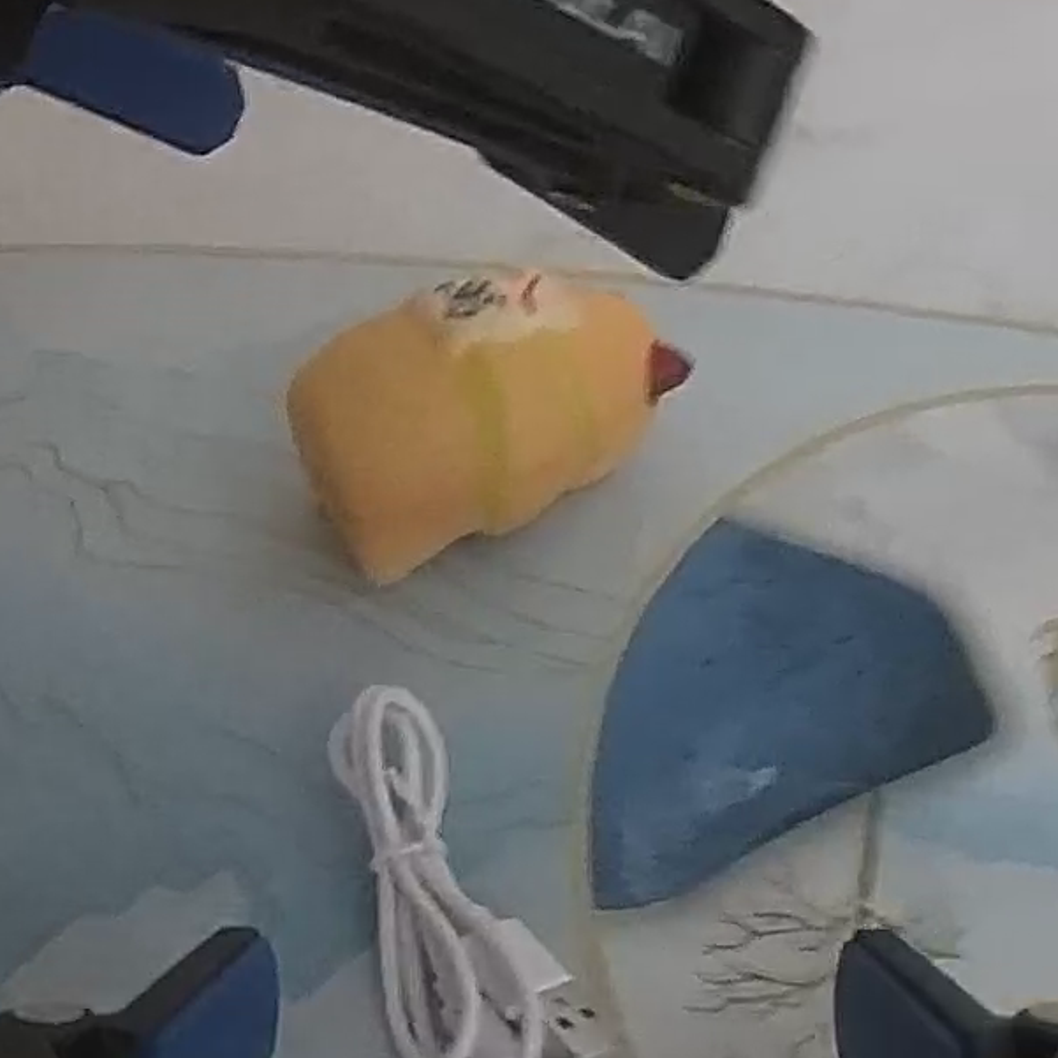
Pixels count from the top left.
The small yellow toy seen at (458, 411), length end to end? 7.4cm
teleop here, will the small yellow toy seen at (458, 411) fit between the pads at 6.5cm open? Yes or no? Yes
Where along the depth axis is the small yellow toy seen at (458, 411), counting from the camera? 23.6cm
